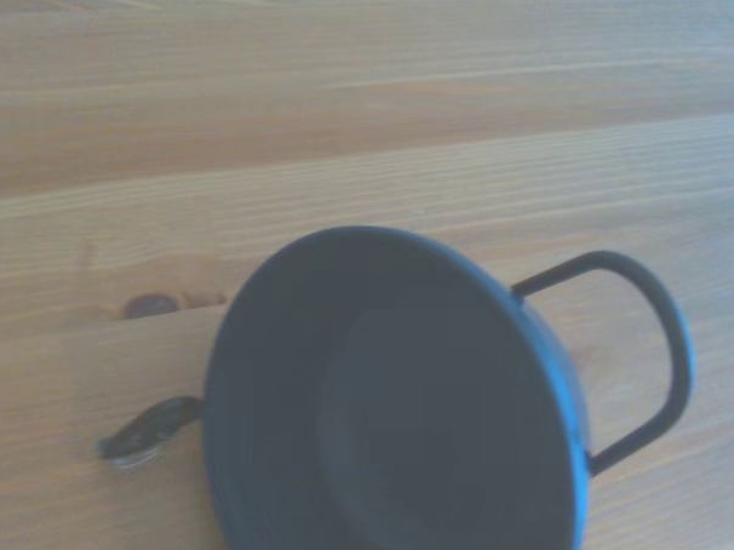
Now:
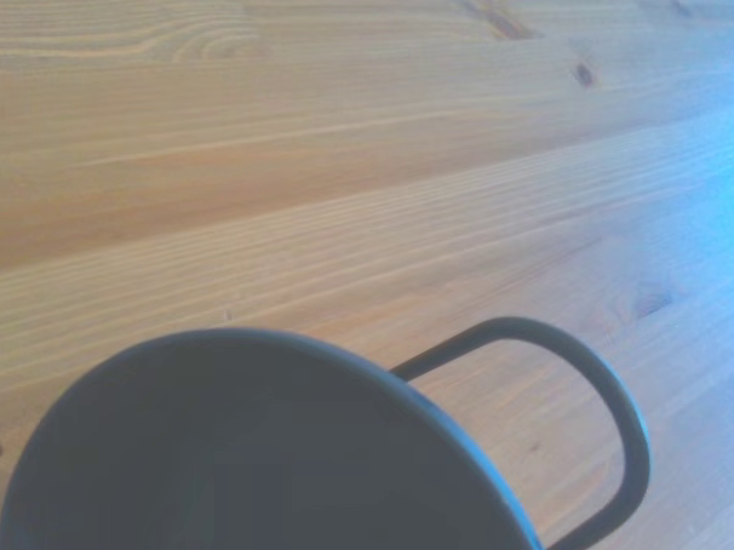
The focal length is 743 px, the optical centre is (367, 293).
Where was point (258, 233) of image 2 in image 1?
[450, 160]
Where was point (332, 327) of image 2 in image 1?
[498, 251]
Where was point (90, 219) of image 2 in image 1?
[316, 133]
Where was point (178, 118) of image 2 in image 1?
[401, 51]
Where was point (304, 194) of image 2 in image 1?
[500, 129]
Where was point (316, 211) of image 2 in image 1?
[507, 146]
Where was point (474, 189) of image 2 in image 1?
[675, 140]
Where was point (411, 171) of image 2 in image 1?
[611, 116]
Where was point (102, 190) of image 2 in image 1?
[329, 110]
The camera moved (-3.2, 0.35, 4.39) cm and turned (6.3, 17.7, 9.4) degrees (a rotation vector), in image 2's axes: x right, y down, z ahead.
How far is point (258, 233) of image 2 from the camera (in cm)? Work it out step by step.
Same point in image 1: (450, 160)
Lens distortion: small
Without the rotation = (450, 160) rotated by (-6.3, -17.7, -9.4) degrees = (203, 249)
Shift in x = 203 - 258 = -55 px
Pixels from centre = 203 - 367 = -164 px
Depth = (focal length · move right - pixels from centre · move ahead) / shift = (743 · (-3.2) - (-164) · 4.39) / (-55) = (-2377.6 - (-719.96)) / (-55) = -1657.64 / (-55) = 30.1 cm
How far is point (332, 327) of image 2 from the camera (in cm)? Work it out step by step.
Same point in image 1: (498, 251)
Lens distortion: small
Without the rotation = (498, 251) rotated by (-6.3, -17.7, -9.4) degrees = (265, 331)
Shift in x = 265 - 332 = -67 px
Pixels from centre = 265 - 367 = -102 px
Depth = (focal length · move right - pixels from centre · move ahead) / shift = (743 · (-3.2) - (-102) · 4.39) / (-67) = (-2377.6 - (-447.78)) / (-67) = -1929.82 / (-67) = 28.8 cm
